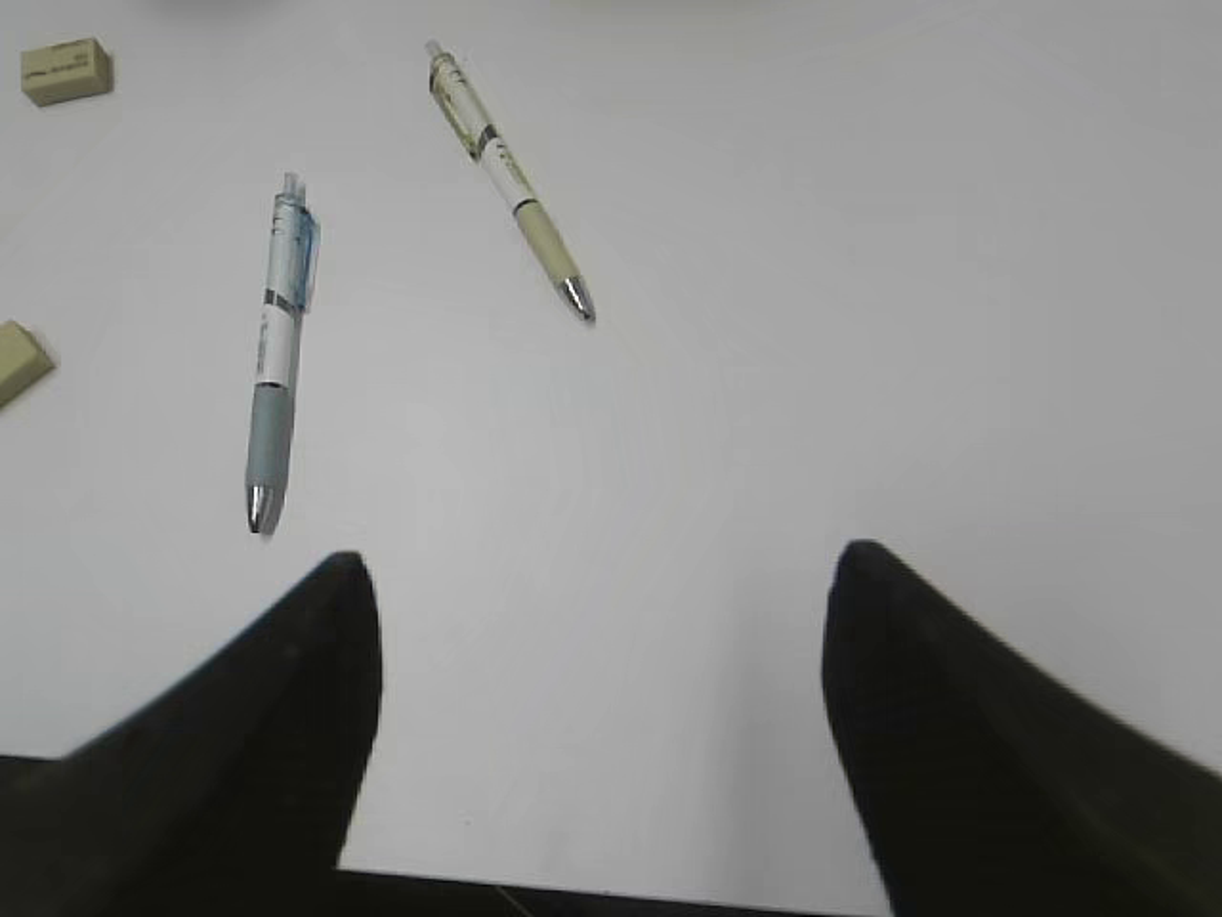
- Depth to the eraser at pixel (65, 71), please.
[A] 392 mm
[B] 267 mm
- [A]
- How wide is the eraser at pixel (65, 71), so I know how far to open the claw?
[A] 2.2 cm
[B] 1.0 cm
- [A]
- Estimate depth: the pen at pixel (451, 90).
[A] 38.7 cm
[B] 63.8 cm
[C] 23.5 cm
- [A]
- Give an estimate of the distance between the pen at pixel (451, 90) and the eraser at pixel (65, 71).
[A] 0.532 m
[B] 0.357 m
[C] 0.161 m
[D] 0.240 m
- [C]
